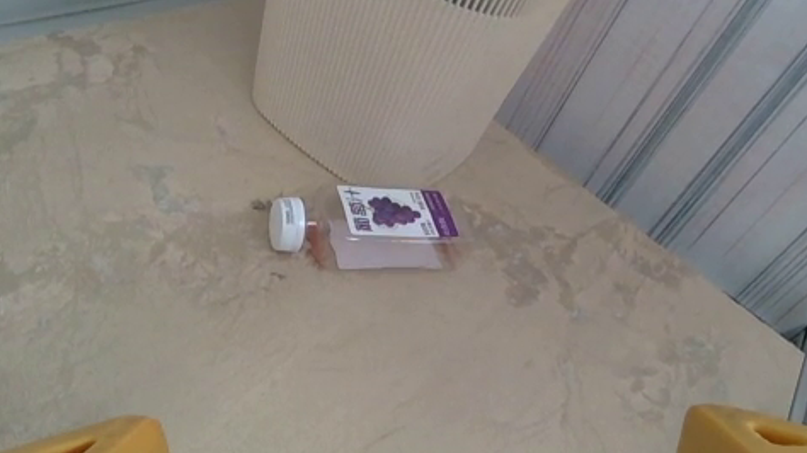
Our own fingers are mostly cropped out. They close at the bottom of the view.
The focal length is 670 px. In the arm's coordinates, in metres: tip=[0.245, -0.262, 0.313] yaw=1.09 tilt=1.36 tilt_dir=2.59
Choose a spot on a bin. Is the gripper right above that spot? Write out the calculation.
Bin: pixel (387, 31)
Where the gripper would land: below the image
Gap right in the image ~ 0.019 m
Gap up in the image ~ 0.391 m
Image right, in the arm's axes = (cos(yaw), sin(yaw)) = (cos(1.09), sin(1.09)) = (0.462, 0.887)
Image up, in the arm's axes = (-sin(yaw), cos(yaw)) = (-0.887, 0.462)
Move = gap right * image right + gap up * image up = 0.019 * (0.462, 0.887) + 0.391 * (-0.887, 0.462) = (-0.338, 0.197) m
Target = tip + move = (0.245, -0.262) + (-0.338, 0.197) = (-0.093, -0.065) m
Length of the move = sqrt((-0.338)**2 + 0.197**2) = 0.391 m
Lined up (within 0.02 m)? 0.391 >= 0.02, so no
